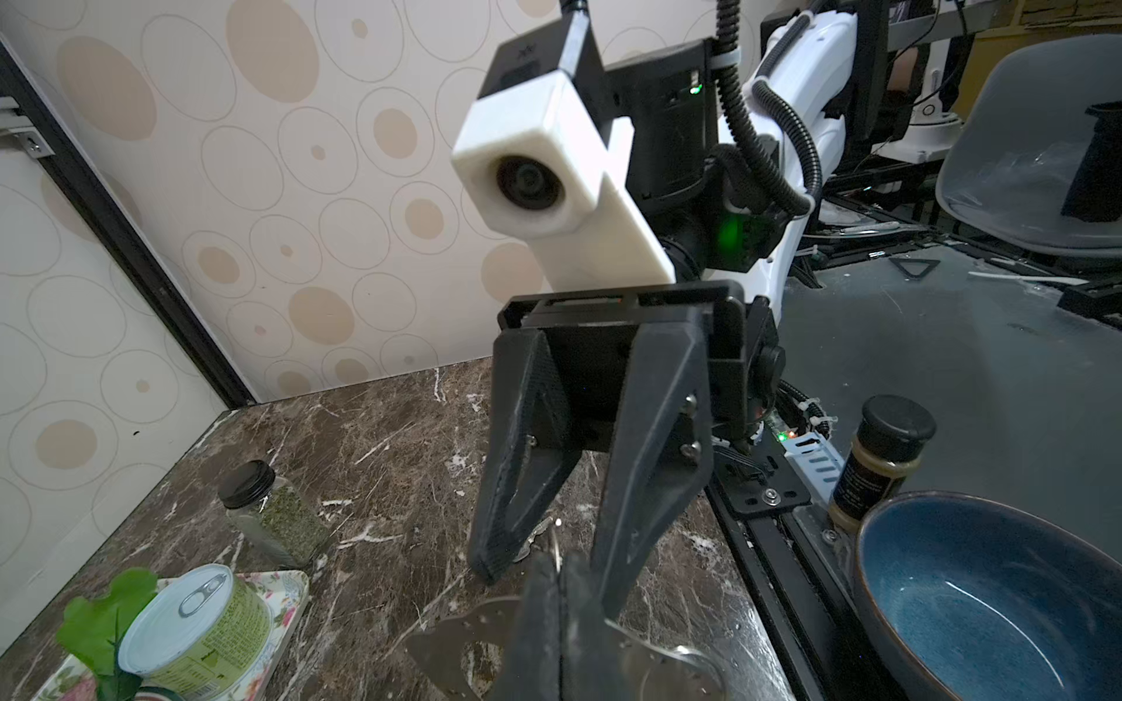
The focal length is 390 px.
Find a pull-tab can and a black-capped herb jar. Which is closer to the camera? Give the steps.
Pull-tab can: at (194, 620), depth ≈ 30.2 cm
Black-capped herb jar: at (273, 522), depth ≈ 36.5 cm
Compare the depths: 30.2 < 36.5
Answer: pull-tab can
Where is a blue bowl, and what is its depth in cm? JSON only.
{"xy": [1001, 606], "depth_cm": 25.8}
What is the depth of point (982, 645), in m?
0.249
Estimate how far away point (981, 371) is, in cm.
43.4
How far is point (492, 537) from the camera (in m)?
0.119
